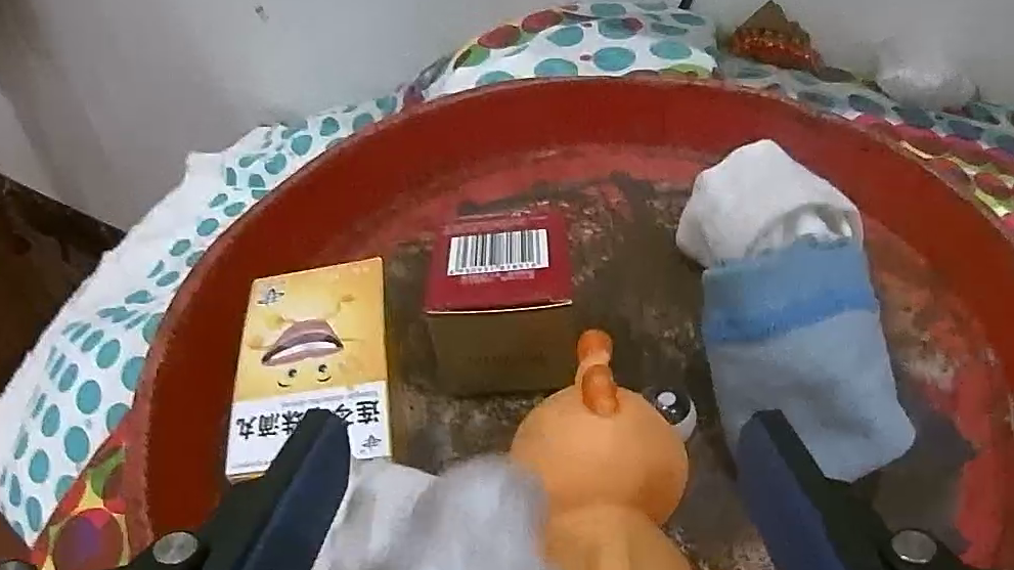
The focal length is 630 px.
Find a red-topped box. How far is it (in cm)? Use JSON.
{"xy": [502, 271], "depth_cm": 19.2}
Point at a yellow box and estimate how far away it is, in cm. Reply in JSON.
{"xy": [315, 326], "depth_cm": 19.7}
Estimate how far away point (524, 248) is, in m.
0.200
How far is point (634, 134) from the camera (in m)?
0.317
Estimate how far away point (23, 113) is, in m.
1.094
